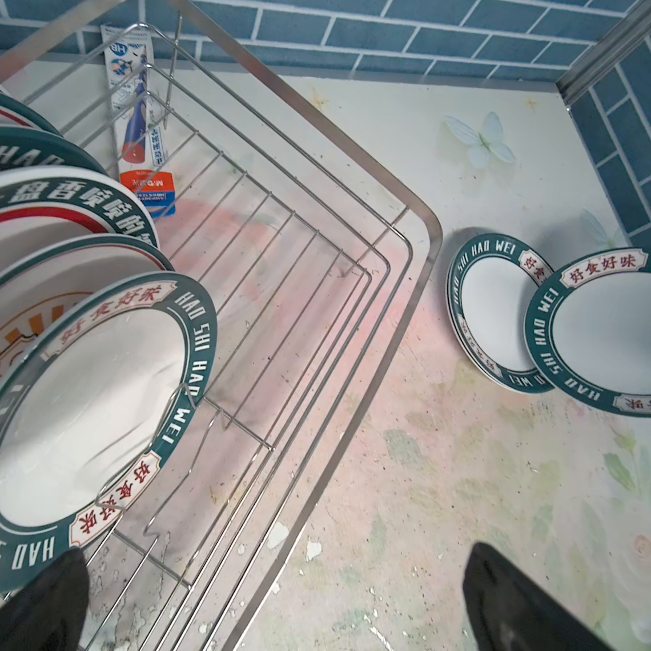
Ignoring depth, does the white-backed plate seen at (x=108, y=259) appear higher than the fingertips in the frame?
yes
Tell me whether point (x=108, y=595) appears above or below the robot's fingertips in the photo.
below
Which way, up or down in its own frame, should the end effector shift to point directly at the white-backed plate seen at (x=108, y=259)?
up
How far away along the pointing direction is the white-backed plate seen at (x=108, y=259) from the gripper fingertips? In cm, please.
13.8
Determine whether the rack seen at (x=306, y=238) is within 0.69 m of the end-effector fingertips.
yes
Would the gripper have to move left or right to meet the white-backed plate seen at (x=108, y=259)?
left
